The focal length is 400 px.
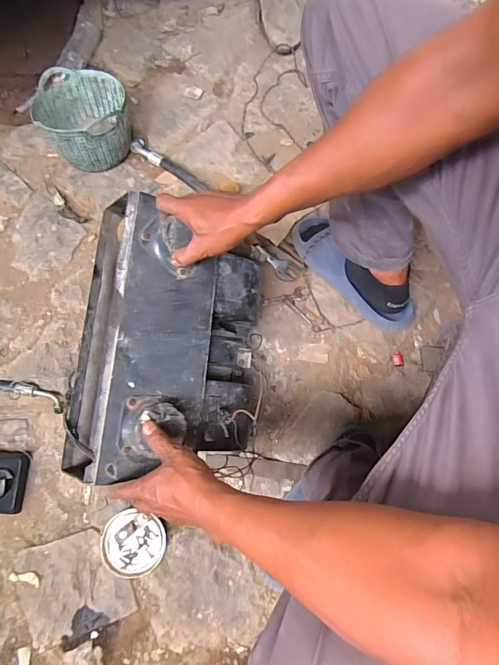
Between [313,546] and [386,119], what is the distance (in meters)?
0.362

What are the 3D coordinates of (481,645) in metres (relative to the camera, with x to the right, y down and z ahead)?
(0.114, 0.154, 0.197)

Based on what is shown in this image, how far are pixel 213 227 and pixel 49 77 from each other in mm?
643

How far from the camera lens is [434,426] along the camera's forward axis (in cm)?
35.4

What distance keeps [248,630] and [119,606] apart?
0.701 feet

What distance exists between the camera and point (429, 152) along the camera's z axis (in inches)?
14.33

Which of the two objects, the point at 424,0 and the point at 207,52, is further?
the point at 207,52

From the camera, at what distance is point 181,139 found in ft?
3.123

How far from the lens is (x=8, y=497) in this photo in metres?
0.692

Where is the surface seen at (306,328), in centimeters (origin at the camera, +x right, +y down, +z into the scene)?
(11.5, -0.8, 80.9)

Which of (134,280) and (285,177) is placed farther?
(134,280)

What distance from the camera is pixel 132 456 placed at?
51.0 cm

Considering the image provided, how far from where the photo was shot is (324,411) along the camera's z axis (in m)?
0.741

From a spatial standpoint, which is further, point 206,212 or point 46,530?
point 46,530

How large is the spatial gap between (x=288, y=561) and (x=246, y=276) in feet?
1.488

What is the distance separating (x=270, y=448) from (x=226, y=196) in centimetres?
45.3

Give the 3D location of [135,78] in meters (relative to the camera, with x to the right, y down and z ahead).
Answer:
(-0.281, -0.626, 0.991)

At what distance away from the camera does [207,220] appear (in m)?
0.489

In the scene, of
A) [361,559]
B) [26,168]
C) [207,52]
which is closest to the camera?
[361,559]

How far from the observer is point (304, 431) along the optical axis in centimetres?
73.2

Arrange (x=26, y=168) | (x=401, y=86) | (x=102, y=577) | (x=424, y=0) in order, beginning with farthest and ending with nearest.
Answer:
(x=26, y=168), (x=102, y=577), (x=424, y=0), (x=401, y=86)

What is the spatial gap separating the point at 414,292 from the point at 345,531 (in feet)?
2.097

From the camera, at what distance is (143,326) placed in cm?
54.2
